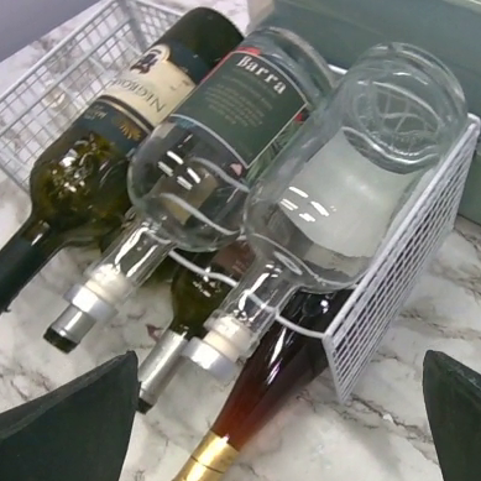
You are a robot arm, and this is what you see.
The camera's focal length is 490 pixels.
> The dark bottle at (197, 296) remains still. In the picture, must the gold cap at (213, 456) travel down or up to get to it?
up
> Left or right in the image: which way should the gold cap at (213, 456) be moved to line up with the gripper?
right
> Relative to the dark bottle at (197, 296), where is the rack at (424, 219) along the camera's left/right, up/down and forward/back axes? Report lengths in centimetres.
17.6 to the right, then 5.5 up, then 5.6 back
